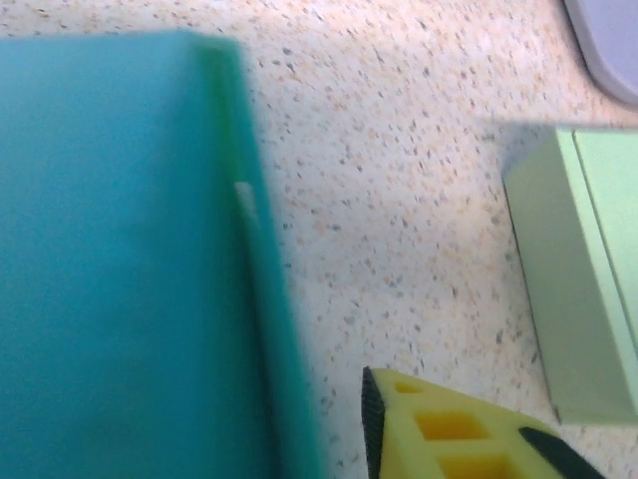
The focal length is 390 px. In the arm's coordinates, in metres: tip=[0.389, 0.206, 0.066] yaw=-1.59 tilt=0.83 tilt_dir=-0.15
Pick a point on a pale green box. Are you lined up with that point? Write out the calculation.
Pale green box: at (588, 270)
Going straight down, the gripper lands at: (305, 390)
Gap right in the picture ≈ 0.092 m
Gap up in the picture ≈ 0.037 m
Picture right, in the arm's axes = (cos(yaw), sin(yaw)) = (cos(-1.59), sin(-1.59)) = (-0.019, -1.000)
Picture up, in the arm's axes = (-sin(yaw), cos(yaw)) = (1.000, -0.019)
Move = gap right × picture right + gap up × picture up = 0.092 × (-0.019, -1.000) + 0.037 × (1.000, -0.019) = (0.035, -0.093) m
Goal = tip + move = (0.389, 0.206) + (0.035, -0.093) = (0.424, 0.113) m
Length of the move = √(0.035² + (-0.093)²) = 0.099 m
Lined up (within 0.02 m)? 0.099 ≥ 0.02, so no
